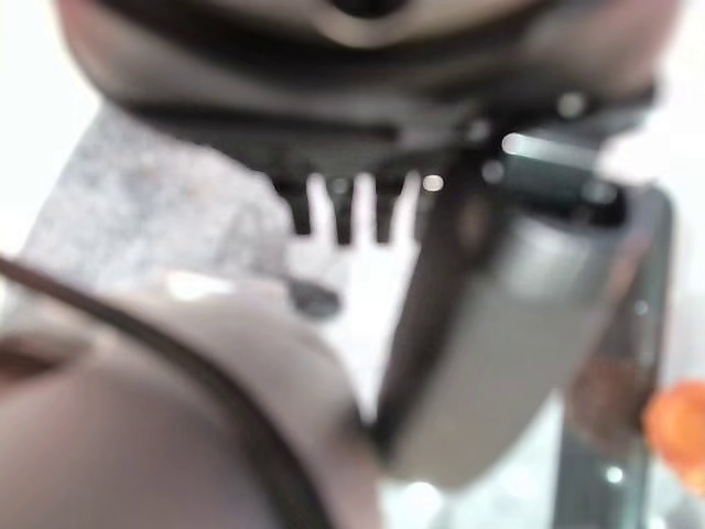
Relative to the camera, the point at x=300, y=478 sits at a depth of 7 cm.
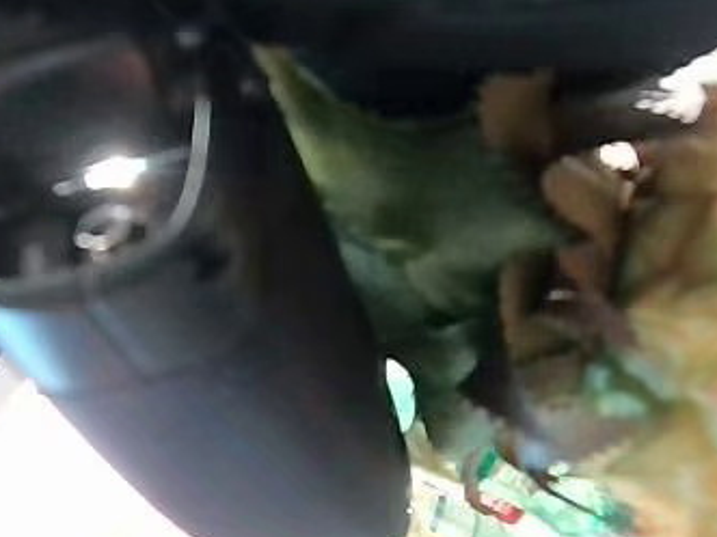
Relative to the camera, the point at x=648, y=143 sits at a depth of 8 cm.
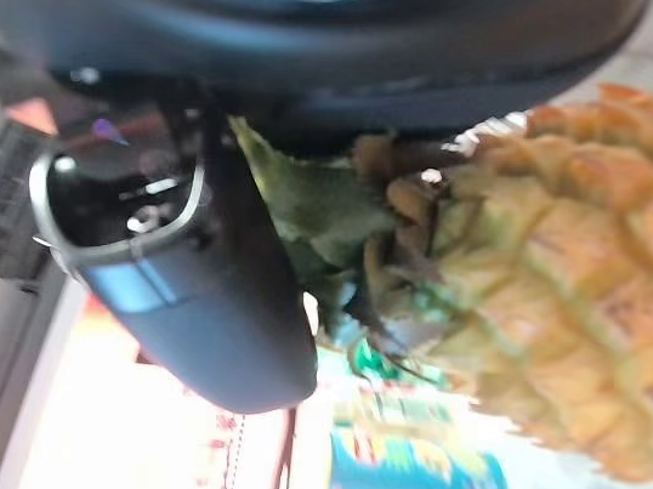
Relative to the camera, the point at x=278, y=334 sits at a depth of 8 cm.
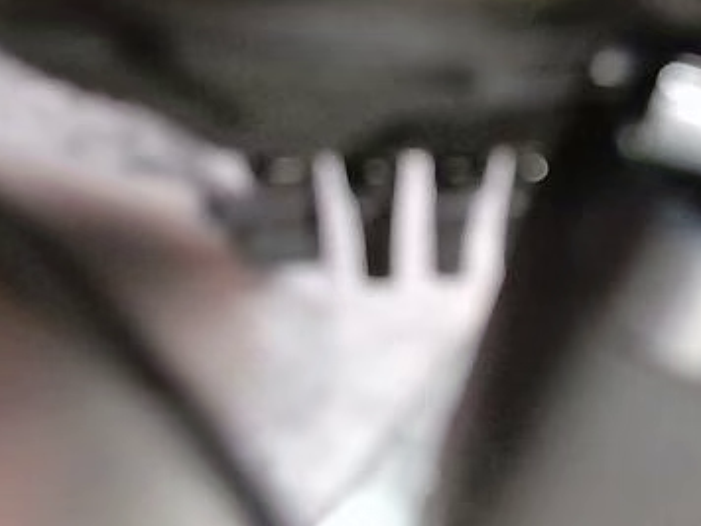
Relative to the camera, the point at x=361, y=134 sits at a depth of 7 cm.
